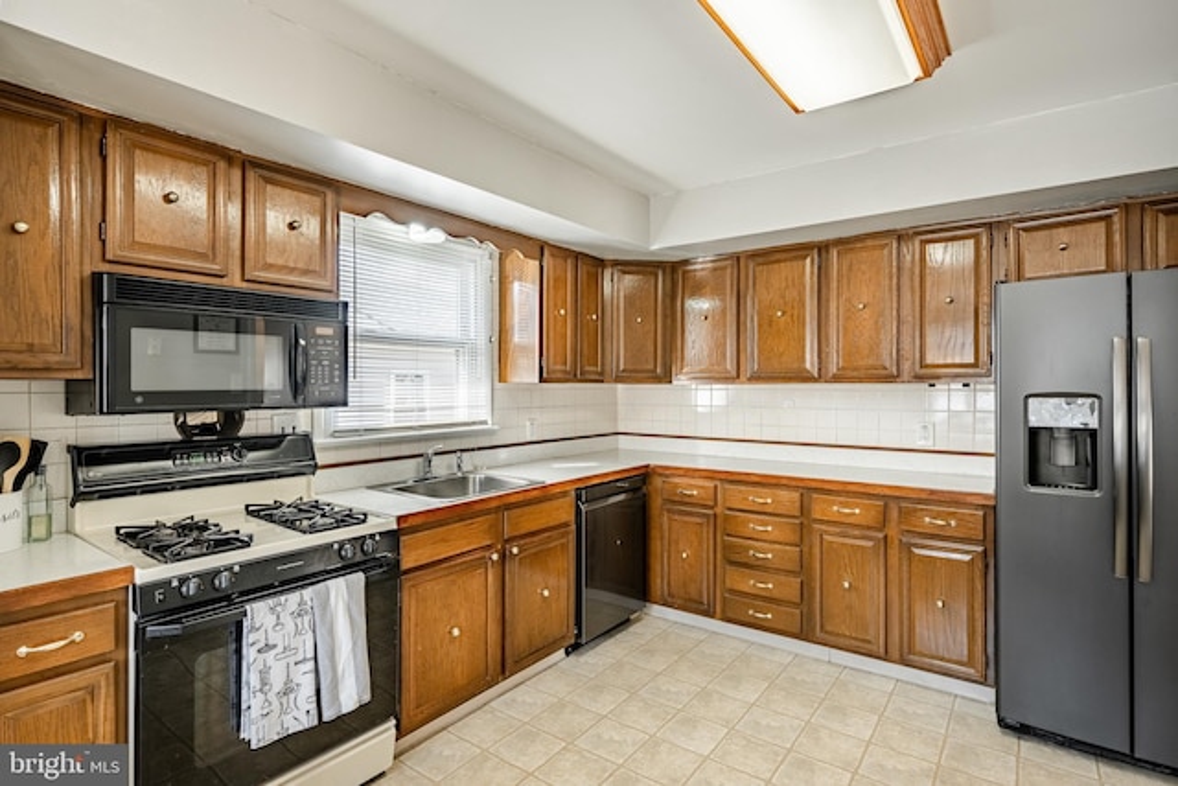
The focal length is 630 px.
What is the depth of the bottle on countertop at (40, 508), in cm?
193.9
